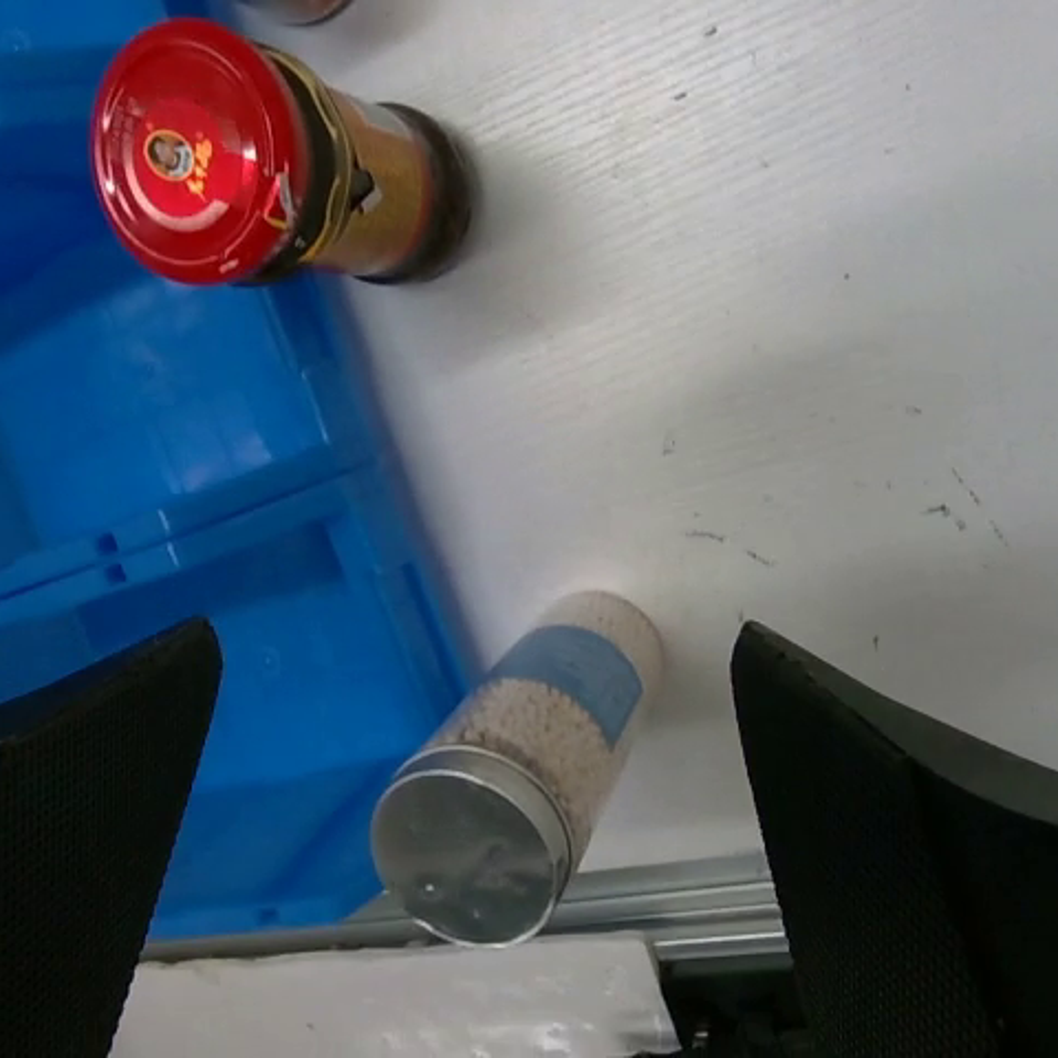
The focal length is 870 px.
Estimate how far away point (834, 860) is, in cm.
10.3
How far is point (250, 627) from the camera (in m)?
0.429
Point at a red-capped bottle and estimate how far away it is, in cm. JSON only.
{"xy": [256, 166], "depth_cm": 21.8}
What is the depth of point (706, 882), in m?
0.385
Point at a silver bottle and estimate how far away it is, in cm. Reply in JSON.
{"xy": [514, 770], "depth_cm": 23.7}
